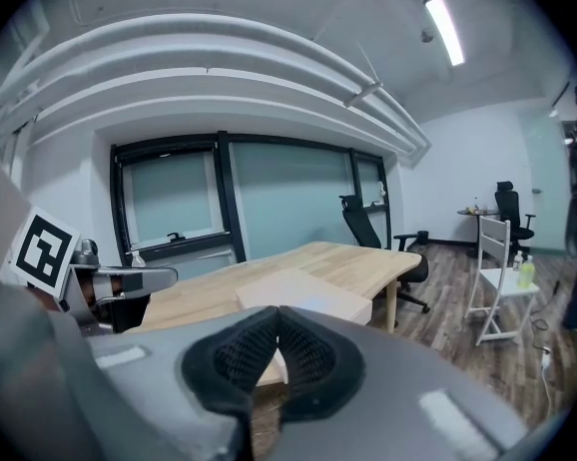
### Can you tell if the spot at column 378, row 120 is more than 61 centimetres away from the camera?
yes

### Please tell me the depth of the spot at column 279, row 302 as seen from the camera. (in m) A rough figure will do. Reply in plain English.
From where the picture was taken, the spot at column 279, row 302 is about 0.36 metres away.

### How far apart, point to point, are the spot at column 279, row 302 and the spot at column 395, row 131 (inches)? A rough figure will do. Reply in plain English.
The distance from the spot at column 279, row 302 to the spot at column 395, row 131 is 112 inches.

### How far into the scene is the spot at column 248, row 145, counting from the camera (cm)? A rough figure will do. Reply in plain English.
The estimated depth of the spot at column 248, row 145 from the camera is 130 centimetres.

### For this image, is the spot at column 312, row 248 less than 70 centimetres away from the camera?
no

